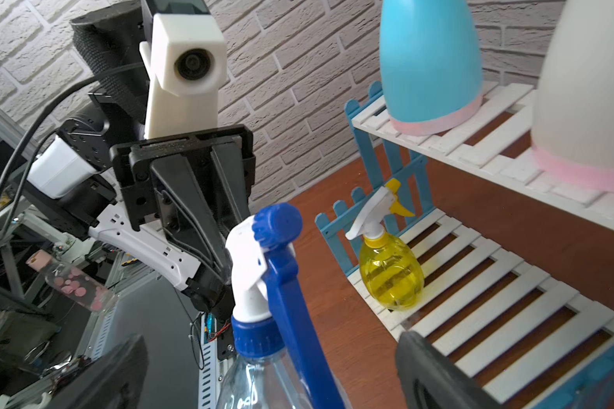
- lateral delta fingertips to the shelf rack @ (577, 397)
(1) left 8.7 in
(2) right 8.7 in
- 2
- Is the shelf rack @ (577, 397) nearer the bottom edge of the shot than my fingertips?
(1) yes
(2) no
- 1
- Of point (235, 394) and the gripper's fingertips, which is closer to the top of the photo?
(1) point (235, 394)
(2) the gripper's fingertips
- 2
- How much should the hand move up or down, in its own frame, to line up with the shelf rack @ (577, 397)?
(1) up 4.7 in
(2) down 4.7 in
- 2
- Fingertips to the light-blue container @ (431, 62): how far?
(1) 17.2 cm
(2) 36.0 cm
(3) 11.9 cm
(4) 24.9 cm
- 4
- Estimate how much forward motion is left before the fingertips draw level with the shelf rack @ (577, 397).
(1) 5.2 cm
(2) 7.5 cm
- 1
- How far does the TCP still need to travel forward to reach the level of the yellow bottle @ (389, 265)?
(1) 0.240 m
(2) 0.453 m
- 1
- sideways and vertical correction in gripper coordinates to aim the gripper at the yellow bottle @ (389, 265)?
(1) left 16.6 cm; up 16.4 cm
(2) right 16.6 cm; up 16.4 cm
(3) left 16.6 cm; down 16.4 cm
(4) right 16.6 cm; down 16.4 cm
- 4
